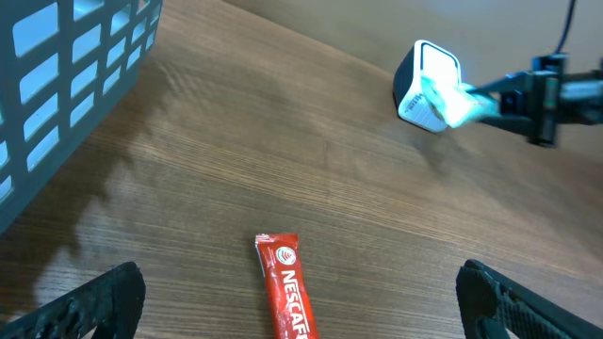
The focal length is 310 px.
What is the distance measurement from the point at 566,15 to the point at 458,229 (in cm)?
47.0

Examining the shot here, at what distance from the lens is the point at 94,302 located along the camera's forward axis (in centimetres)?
7.2

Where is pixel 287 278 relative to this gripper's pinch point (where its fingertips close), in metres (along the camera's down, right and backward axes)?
(0.039, -0.009, -0.111)

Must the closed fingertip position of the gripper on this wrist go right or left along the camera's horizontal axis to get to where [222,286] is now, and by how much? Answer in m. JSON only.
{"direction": "left", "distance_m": 0.051}

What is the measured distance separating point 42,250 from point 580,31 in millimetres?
798

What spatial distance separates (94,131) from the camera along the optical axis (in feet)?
0.781

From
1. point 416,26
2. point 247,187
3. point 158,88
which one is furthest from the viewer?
point 416,26

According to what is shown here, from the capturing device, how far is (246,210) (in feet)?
0.809

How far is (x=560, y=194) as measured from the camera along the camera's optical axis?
0.530 m

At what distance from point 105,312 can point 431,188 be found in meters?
0.367

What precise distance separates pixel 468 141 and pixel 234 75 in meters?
0.403

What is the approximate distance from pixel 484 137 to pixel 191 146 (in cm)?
52.5

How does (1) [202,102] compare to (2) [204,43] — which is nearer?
(1) [202,102]

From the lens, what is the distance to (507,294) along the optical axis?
73mm

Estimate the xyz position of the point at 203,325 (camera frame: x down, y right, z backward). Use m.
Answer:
(0.092, -0.058, -0.180)

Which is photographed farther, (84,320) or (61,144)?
(61,144)

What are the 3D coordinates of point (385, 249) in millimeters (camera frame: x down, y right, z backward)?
(72, 76, -279)

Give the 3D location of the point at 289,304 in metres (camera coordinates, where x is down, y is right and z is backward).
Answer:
(0.086, -0.008, -0.195)

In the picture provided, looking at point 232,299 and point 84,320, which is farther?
point 232,299

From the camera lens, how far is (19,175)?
5.62 inches

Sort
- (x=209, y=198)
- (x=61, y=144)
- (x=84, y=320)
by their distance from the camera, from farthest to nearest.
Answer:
(x=209, y=198) → (x=61, y=144) → (x=84, y=320)

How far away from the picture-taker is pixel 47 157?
16.5cm

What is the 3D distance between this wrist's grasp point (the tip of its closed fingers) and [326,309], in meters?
0.140

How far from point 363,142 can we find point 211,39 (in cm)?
24.3

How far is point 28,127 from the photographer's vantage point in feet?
0.435

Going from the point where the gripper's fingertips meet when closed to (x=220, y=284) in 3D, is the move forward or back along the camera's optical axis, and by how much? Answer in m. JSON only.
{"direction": "forward", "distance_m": 0.105}

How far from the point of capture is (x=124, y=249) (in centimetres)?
19.1
